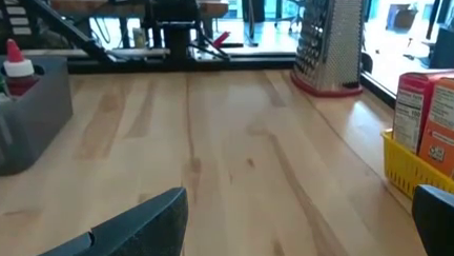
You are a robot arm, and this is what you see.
> Are the gripper fingertips closer than 30 inches to the yellow basket located at <410, 173>? (Y/N)
Y
